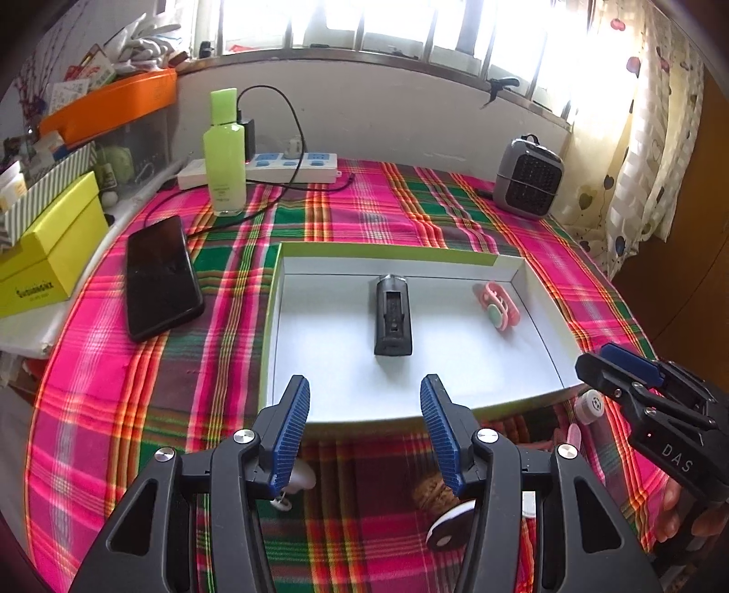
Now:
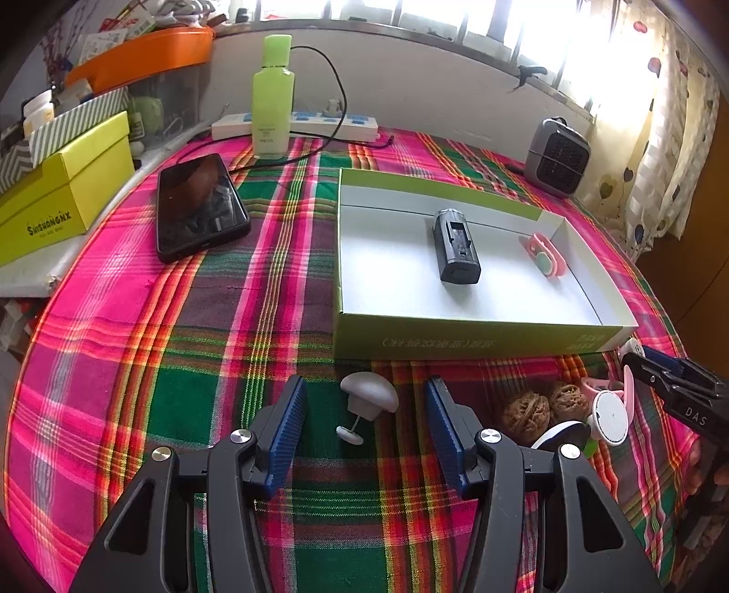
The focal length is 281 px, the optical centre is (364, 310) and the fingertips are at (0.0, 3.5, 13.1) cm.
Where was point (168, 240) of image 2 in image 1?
[136, 322]
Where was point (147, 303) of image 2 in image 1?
[125, 383]
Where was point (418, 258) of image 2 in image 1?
[355, 331]
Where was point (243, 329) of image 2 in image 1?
[201, 411]
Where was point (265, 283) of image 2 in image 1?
[216, 367]
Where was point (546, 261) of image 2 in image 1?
[496, 314]
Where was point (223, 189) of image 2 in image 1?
[180, 265]
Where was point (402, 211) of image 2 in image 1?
[347, 274]
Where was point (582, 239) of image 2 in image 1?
[540, 281]
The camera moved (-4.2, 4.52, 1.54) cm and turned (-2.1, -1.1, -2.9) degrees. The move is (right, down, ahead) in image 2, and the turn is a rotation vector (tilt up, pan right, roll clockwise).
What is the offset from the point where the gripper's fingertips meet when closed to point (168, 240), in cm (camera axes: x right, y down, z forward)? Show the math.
Same point in image 1: (136, 322)
Lens distortion: too large to triangulate
Estimated depth ≈ 16.4 cm
Right of the camera ≈ -14.2 cm
Down from the camera ≈ -5.1 cm
From the fingertips = (right, down, depth) − fingertips = (-14.2, -5.1, 16.4) − (0.0, 3.5, 13.1) = (-14.2, -8.6, 3.3) cm
Between the fingers? no
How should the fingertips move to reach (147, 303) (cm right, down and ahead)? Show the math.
Same point in image 1: (125, 383)
Lens distortion: too large to triangulate
Estimated depth ≈ 14.0 cm
Right of the camera ≈ -13.8 cm
Down from the camera ≈ -0.5 cm
From the fingertips = (right, down, depth) − fingertips = (-13.8, -0.5, 14.0) − (0.0, 3.5, 13.1) = (-13.8, -4.0, 0.9) cm
Between the fingers? no
